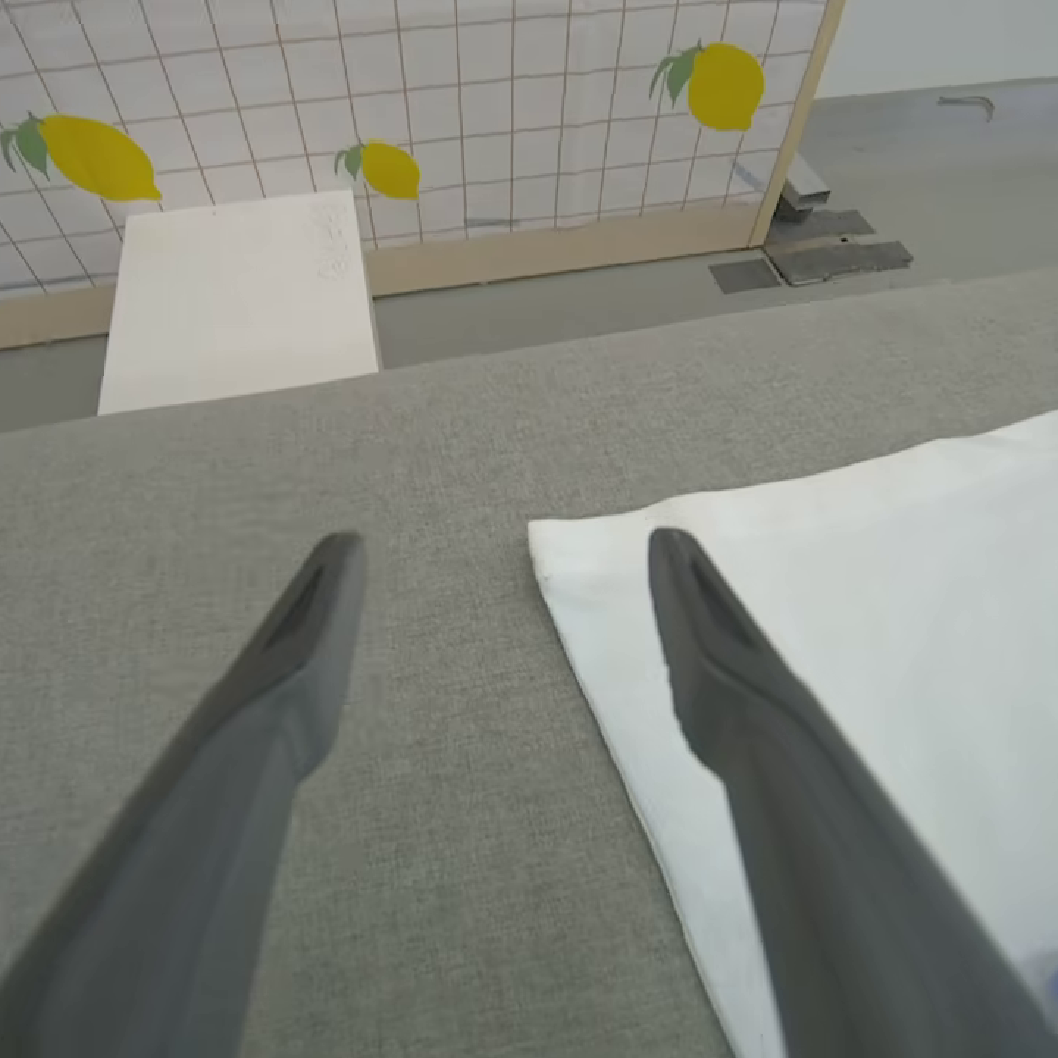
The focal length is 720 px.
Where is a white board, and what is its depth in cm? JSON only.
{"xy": [238, 300], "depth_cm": 61.2}
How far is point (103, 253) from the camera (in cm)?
70.7
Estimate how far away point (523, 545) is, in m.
0.224
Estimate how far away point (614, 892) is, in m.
0.168
